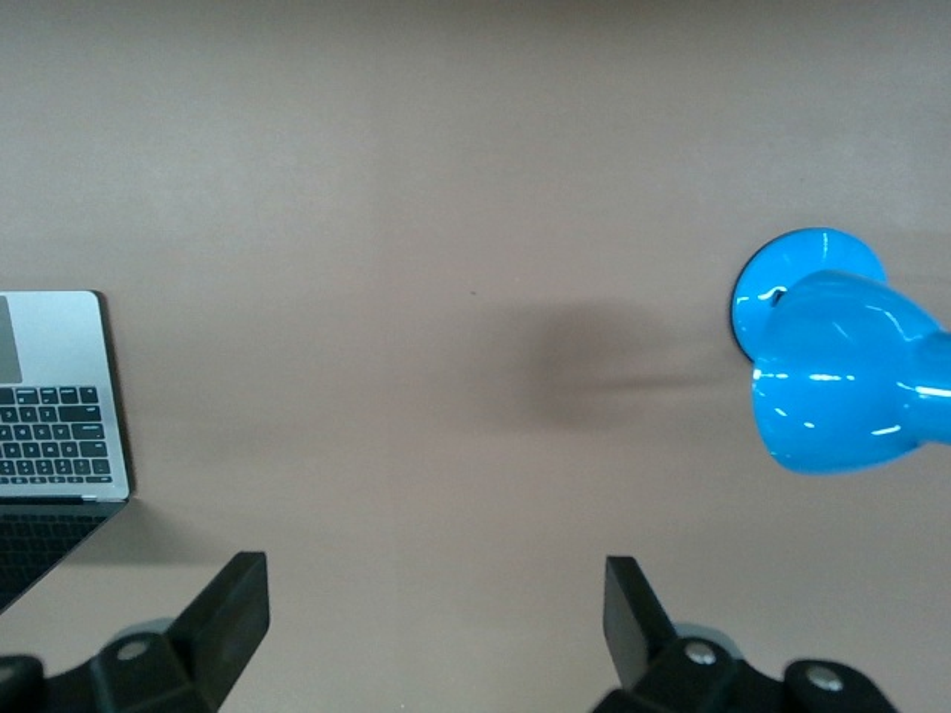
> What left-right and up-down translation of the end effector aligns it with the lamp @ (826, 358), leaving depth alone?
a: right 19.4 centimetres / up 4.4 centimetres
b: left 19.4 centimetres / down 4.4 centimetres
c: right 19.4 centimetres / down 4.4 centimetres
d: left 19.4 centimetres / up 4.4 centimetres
a: right 19.4 centimetres / up 4.4 centimetres
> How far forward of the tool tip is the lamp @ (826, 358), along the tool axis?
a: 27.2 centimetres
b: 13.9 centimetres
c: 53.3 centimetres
b: 13.9 centimetres
